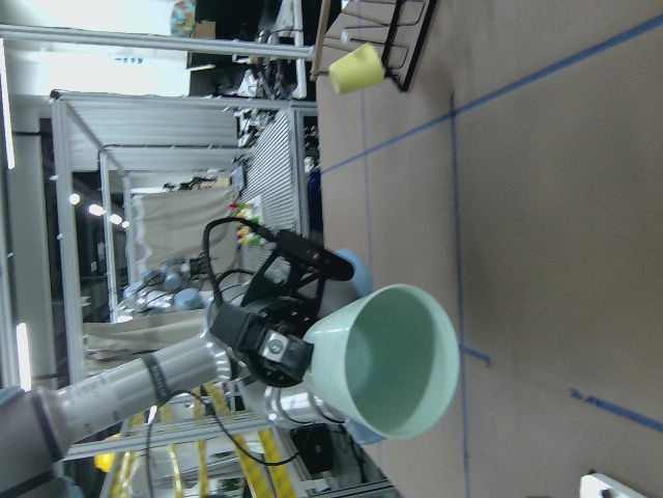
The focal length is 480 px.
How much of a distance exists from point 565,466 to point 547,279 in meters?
0.237

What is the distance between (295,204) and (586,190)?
5.634 ft

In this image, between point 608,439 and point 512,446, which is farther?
point 512,446

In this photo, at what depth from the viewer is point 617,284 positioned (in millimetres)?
515

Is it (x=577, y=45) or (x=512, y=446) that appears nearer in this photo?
(x=577, y=45)

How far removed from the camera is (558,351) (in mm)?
605

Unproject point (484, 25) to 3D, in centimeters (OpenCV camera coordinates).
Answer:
(22.3, -32.7, 70.5)

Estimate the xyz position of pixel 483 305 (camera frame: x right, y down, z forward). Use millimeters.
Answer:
(236, 91, 753)

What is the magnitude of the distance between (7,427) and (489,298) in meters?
0.689

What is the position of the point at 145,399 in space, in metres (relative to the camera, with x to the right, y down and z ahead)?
(-0.272, 0.222, 0.697)

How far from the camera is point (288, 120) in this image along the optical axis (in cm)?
216.8

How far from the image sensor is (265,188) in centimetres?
281.0

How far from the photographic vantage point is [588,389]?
1.840ft

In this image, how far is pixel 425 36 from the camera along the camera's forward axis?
2.855 feet

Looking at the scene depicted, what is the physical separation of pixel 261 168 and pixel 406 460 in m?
2.113

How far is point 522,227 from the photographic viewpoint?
654mm

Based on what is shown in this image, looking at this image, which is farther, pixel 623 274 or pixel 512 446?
pixel 512 446

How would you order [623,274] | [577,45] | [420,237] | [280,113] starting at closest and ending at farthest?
[623,274] < [577,45] < [420,237] < [280,113]

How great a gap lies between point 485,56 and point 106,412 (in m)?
0.751

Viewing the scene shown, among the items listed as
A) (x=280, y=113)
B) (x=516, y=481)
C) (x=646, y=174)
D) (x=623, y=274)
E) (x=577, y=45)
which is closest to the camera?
(x=646, y=174)

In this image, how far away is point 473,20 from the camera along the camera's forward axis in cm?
72.8

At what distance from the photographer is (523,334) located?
2.182 ft

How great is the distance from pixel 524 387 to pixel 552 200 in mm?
264
